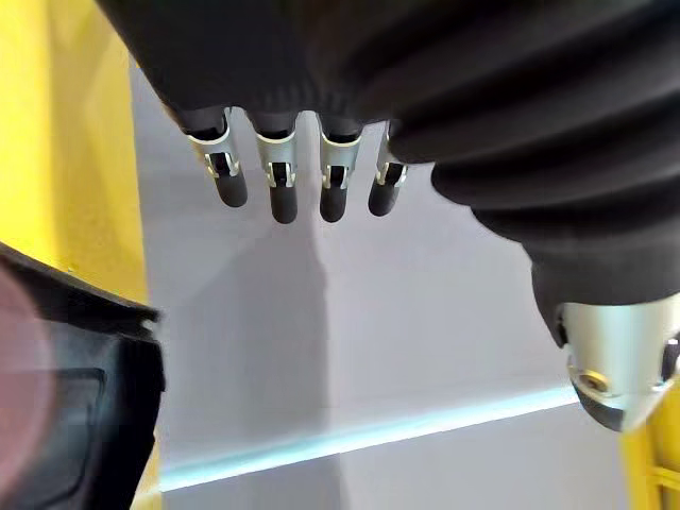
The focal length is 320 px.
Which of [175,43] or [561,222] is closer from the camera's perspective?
[175,43]

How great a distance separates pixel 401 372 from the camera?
2.423 ft

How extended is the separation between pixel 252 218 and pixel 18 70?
534mm

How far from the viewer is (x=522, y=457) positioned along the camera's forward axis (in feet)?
2.548

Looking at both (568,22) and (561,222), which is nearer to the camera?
(568,22)

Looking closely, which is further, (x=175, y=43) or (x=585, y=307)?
(x=585, y=307)

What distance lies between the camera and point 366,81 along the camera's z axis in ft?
0.222

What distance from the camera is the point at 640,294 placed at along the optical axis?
0.096 meters

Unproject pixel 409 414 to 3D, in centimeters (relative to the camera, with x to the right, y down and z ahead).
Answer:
(14.1, 33.5, 72.4)

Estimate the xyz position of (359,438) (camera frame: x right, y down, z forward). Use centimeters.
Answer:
(2.7, 36.8, 68.9)

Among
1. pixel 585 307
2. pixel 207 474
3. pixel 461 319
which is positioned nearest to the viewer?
pixel 585 307

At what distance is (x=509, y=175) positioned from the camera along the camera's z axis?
7.3 cm

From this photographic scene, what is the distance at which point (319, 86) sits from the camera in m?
0.075

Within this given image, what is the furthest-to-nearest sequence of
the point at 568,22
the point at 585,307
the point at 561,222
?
the point at 585,307, the point at 561,222, the point at 568,22

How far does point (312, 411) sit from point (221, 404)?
0.183 meters

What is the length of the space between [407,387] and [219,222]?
557 millimetres

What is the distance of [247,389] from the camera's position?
2.136ft

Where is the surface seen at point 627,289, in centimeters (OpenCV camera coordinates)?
(8.5, 0.7, 9.7)

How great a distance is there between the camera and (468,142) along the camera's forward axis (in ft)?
0.221

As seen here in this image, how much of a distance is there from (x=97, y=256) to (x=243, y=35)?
10.52 inches

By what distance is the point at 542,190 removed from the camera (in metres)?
0.068

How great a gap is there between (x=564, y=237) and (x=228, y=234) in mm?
686

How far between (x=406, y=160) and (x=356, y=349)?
0.672m
